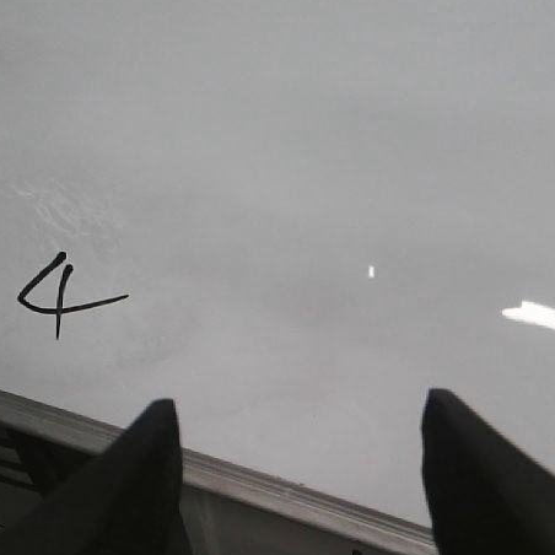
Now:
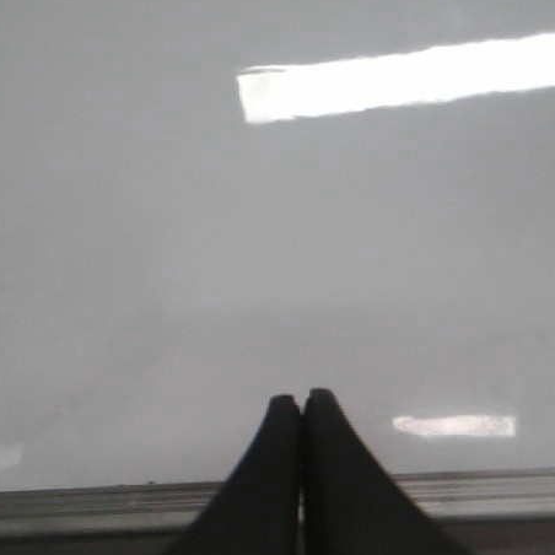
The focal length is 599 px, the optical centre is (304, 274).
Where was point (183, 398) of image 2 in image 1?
[342, 433]
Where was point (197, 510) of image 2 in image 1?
[333, 518]
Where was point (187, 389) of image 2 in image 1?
[347, 428]
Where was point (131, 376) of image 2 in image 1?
[305, 402]
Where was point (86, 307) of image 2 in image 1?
[280, 336]
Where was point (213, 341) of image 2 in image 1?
[377, 398]
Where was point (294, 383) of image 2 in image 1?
hidden
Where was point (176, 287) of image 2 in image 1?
[358, 345]
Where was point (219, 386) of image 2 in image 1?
[373, 434]
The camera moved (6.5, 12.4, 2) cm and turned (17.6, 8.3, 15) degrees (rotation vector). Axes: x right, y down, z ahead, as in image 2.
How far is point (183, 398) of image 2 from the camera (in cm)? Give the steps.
Same point in image 1: (342, 433)
Lens distortion: small
Without the rotation = (342, 433) rotated by (-17.6, -8.3, -15) degrees = (326, 645)
Parallax in y = 645 - 398 = 247 px
Pixels from centre = 645 - 274 = 371 px
Depth = (focal length * move down - pixels from centre * move ahead) / parallax = (599 * 12.4 - 371 * 2) / 247 = (7427.6 - 742) / 247 = 6685.6 / 247 = 27.1 cm
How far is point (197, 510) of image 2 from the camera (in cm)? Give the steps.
Same point in image 1: (333, 518)
Lens distortion: small
Without the rotation = (333, 518) rotated by (-17.6, -8.3, -15) degrees = (345, 760)
Parallax in y = 760 - 510 = 250 px
Pixels from centre = 760 - 274 = 486 px
Depth = (focal length * move down - pixels from centre * move ahead) / parallax = (599 * 12.4 - 486 * 2) / 250 = (7427.6 - 972) / 250 = 6455.6 / 250 = 25.8 cm
